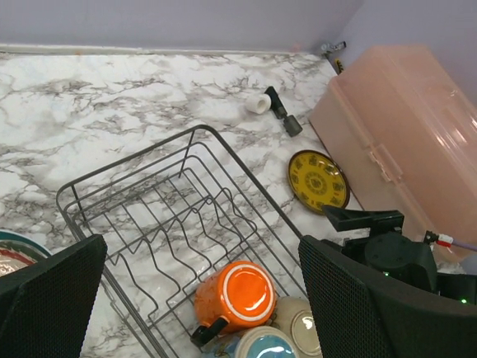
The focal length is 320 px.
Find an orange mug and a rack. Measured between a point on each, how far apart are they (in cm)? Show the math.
Orange mug: at (236, 299), depth ~ 39.2 cm
Rack: at (179, 209), depth ~ 54.1 cm
Difference across the image ~ 13.5 cm
Depth difference = 54.1 - 39.2 = 14.9 cm
Total distance = sqrt(difference across the image**2 + depth difference**2) = sqrt(13.5**2 + 14.9**2) = 20.1 cm
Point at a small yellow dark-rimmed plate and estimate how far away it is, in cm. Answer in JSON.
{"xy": [318, 181], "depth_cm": 68.2}
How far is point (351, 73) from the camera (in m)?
0.63
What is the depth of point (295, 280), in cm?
55.8
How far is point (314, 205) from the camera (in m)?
0.64
